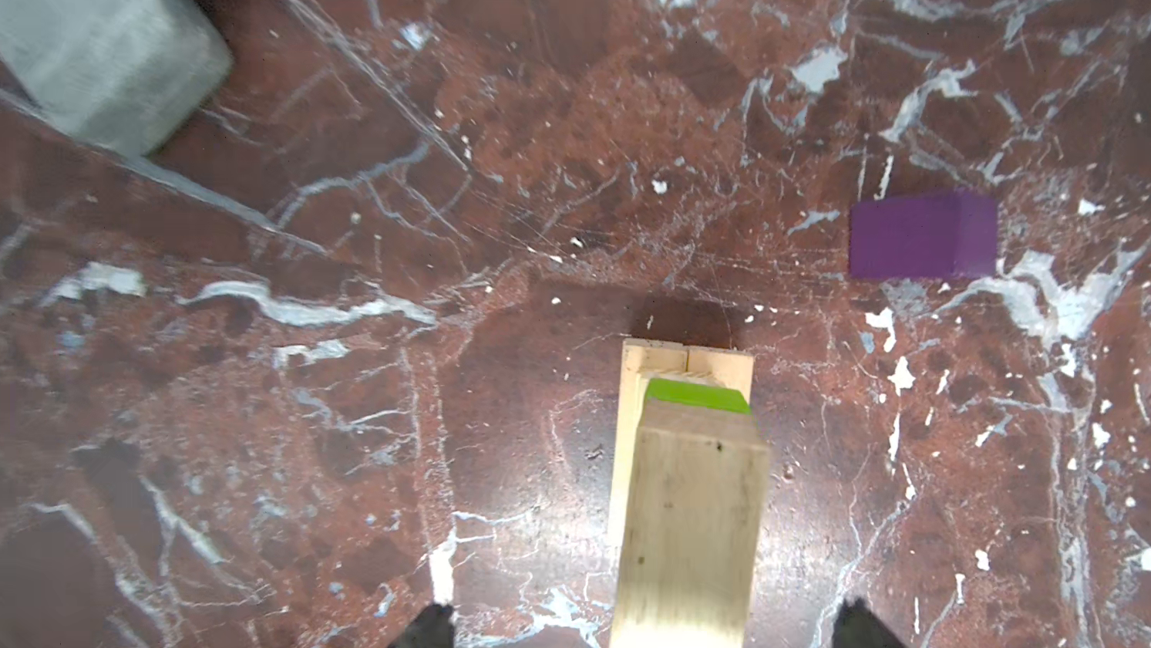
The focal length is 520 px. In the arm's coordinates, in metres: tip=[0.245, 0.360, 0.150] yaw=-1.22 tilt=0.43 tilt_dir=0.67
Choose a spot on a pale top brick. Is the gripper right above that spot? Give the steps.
Pale top brick: pixel (687, 547)
Where the gripper would land: (645, 570)
Gap right in the image ~ 0.009 m
Gap up in the image ~ 0.005 m
Image right, in the arm's axes = (cos(yaw), sin(yaw)) = (cos(-1.22), sin(-1.22)) = (0.344, -0.939)
Image up, in the arm's axes = (-sin(yaw), cos(yaw)) = (0.939, 0.344)
Move = gap right * image right + gap up * image up = 0.009 * (0.344, -0.939) + 0.005 * (0.939, 0.344) = (0.008, -0.007) m
Target = tip + move = (0.245, 0.360) + (0.008, -0.007) = (0.253, 0.353) m
Distance to move = sqrt(0.008**2 + (-0.007)**2) = 0.011 m
Lined up (within 0.02 m)? 0.011 < 0.02, so yes
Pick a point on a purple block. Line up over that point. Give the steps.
Purple block: pixel (922, 237)
Where the gripper would land: (645, 570)
Gap right in the image ~ 0.093 m
Gap up in the image ~ 0.078 m
Image right, in the arm's axes = (cos(yaw), sin(yaw)) = (cos(-1.22), sin(-1.22)) = (0.344, -0.939)
Image up, in the arm's axes = (-sin(yaw), cos(yaw)) = (0.939, 0.344)
Move = gap right * image right + gap up * image up = 0.093 * (0.344, -0.939) + 0.078 * (0.939, 0.344) = (0.105, -0.060) m
Target = tip + move = (0.245, 0.360) + (0.105, -0.060) = (0.350, 0.300) m
Distance to move = sqrt(0.105**2 + (-0.060)**2) = 0.121 m
Already lined up (within 0.02 m)? 0.121 >= 0.02, so no
